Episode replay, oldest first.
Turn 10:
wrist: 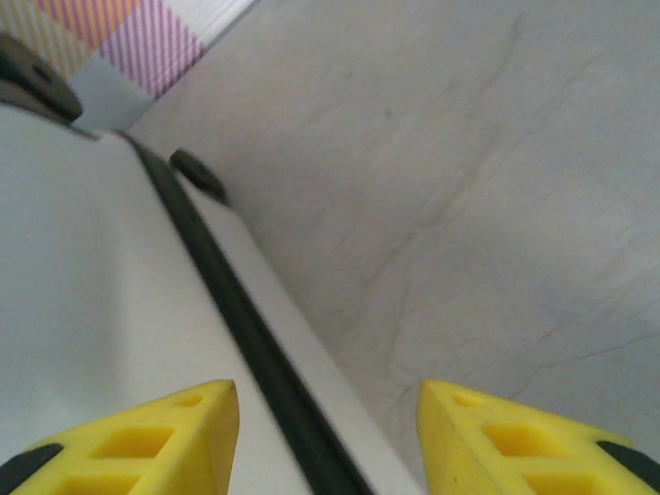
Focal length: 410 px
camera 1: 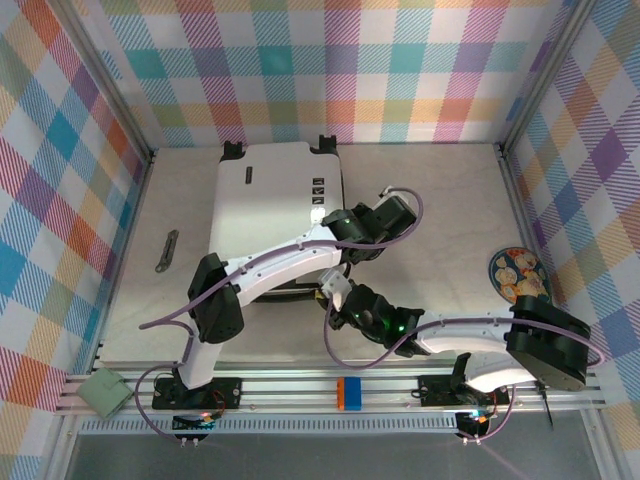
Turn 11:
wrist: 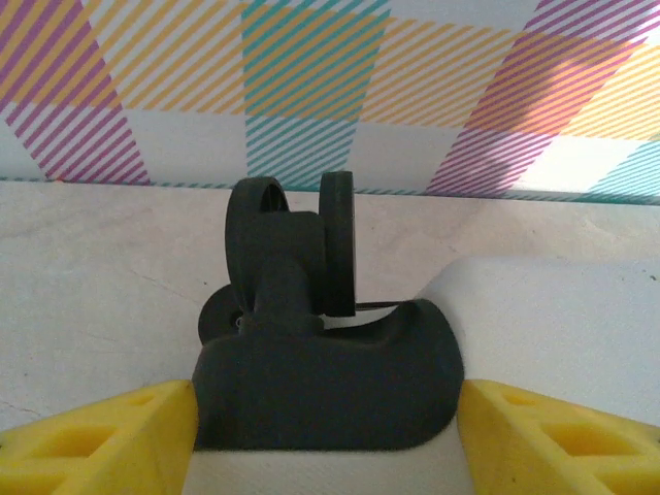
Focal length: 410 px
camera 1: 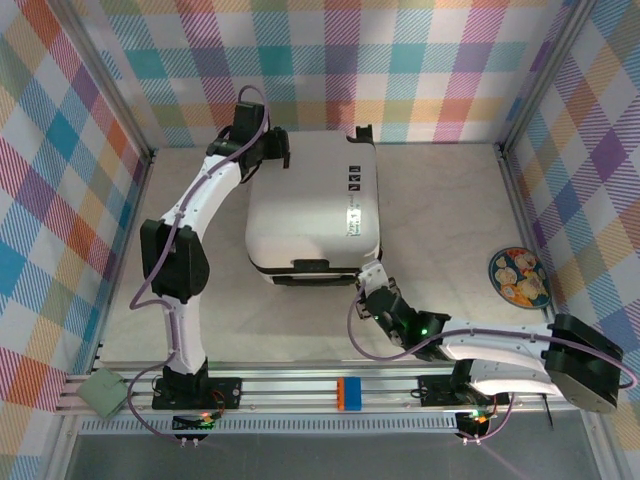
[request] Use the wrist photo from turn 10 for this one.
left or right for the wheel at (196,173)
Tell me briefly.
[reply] Confirmed: left.
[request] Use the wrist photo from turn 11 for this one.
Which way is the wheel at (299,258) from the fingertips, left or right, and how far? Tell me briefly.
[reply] Around 0.009 metres left.
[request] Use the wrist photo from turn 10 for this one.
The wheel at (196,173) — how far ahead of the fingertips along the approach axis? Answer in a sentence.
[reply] It's 0.281 metres.
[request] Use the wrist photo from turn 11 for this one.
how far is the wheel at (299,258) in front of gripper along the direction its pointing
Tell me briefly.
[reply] Close to 0.049 metres.
